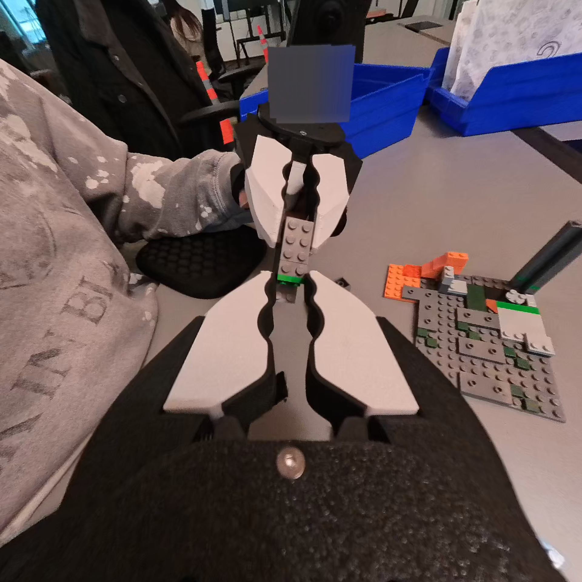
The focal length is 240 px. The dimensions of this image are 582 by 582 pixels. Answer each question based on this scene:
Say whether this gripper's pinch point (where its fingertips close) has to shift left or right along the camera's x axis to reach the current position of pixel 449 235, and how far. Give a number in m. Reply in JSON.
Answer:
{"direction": "right", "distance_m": 0.196}

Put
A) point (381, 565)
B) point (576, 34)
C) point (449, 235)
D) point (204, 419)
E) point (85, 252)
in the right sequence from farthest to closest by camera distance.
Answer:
point (576, 34) > point (449, 235) > point (85, 252) > point (204, 419) > point (381, 565)

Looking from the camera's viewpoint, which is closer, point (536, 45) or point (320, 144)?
point (320, 144)

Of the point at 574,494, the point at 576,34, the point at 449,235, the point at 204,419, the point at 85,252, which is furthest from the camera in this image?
the point at 576,34

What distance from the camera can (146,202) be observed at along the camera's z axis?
0.319 meters

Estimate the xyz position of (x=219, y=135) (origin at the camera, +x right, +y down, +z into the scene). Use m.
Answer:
(-0.240, -0.524, 0.823)

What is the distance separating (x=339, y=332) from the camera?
87 mm

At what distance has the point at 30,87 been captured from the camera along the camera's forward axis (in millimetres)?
243

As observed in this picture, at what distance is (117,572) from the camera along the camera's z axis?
37 millimetres

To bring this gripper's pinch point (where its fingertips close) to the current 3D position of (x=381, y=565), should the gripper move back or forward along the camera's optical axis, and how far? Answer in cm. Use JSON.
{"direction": "back", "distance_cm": 10.6}

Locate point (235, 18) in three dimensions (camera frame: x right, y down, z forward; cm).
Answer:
(-91.4, -447.5, 401.2)

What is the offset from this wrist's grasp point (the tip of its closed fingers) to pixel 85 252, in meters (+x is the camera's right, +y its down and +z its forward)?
(-0.191, -0.027, 0.083)

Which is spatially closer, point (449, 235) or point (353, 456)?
point (353, 456)

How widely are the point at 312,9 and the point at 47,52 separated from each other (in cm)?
561.5

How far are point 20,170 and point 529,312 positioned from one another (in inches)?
17.53

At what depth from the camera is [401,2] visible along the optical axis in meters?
3.363

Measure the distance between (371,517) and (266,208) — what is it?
0.445ft

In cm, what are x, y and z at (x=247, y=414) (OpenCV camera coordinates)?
(-1.3, 3.6, 7.0)

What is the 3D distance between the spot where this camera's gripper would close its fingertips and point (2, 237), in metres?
0.205

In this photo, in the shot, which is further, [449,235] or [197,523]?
[449,235]

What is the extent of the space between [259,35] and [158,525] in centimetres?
591.3

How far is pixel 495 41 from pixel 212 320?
0.684m

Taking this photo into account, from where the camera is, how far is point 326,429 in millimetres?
185

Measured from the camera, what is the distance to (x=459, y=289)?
0.237 metres

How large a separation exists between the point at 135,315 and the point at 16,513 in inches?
6.03

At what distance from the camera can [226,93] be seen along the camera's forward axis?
2.599 metres

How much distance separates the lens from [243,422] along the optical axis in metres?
0.072
